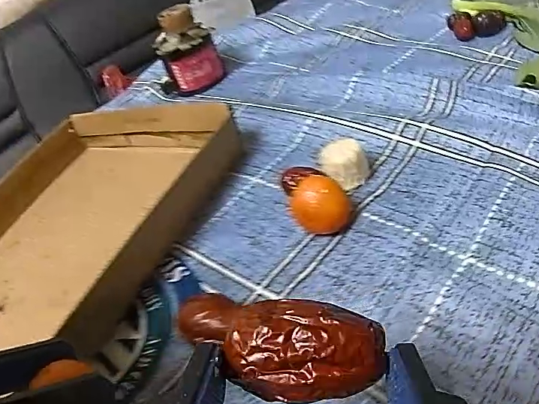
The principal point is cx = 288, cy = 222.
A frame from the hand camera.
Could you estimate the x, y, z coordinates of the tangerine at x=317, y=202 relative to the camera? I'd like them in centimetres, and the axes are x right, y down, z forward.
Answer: 0.8, -1.8, 24.4
